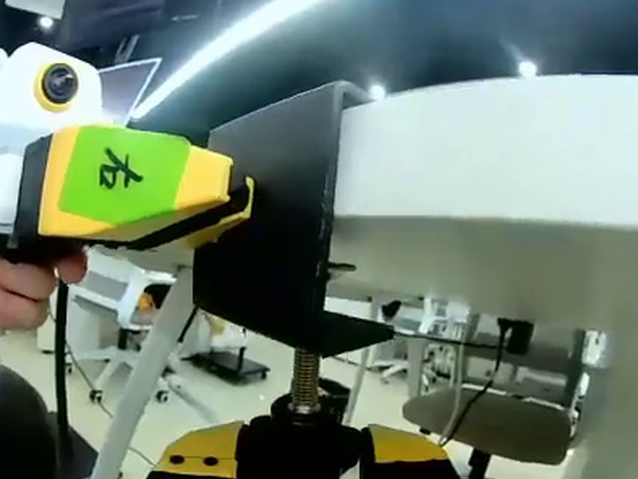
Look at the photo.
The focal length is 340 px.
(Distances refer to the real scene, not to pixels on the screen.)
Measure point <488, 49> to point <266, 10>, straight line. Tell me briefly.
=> That's roughly 1.88 m.
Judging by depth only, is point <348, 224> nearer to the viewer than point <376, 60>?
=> Yep.
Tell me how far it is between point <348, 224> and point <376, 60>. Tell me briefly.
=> About 3.49 m apart.
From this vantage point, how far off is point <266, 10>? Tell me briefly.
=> It's 2.15 m away.
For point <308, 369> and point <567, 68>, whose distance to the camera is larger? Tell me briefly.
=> It would be point <567, 68>.
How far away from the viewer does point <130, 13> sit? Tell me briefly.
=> 0.68 m or so.
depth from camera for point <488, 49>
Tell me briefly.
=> 2.39 m.
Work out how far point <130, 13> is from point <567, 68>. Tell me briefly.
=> 3.21 m or so.
